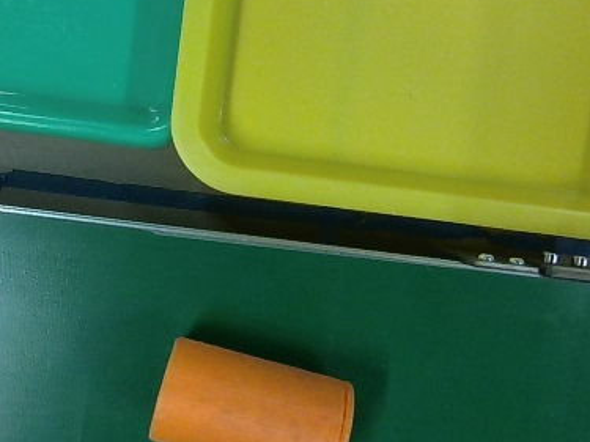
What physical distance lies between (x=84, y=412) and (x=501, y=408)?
0.19 metres

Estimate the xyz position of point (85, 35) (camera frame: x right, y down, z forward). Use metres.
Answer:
(-0.111, -0.098, 0.383)

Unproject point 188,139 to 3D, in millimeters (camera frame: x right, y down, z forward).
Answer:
(-54, -41, 364)

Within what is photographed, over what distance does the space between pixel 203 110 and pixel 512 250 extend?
185 millimetres

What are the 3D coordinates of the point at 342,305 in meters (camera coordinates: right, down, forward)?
(0.022, 0.039, 0.338)

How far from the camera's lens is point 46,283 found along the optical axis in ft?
1.07

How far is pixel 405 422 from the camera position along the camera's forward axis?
0.34 metres

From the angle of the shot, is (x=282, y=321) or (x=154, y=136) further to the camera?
(x=154, y=136)

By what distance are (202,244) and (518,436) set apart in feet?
0.57

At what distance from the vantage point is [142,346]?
0.33 meters

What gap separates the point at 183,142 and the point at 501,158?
173 mm

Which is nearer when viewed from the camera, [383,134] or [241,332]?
[241,332]

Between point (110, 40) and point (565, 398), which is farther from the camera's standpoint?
point (110, 40)

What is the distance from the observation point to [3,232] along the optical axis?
0.32 m

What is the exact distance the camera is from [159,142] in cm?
36.9

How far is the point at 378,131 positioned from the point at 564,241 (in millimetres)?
118

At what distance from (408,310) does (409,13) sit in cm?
16.2

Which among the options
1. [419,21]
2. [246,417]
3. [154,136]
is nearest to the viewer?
[246,417]

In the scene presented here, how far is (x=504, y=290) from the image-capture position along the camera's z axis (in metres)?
0.34

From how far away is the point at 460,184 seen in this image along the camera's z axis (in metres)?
0.39

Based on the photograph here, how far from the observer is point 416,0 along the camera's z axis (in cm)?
39.3

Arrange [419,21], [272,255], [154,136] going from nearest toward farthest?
[272,255] → [154,136] → [419,21]

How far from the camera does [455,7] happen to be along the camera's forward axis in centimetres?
39.5
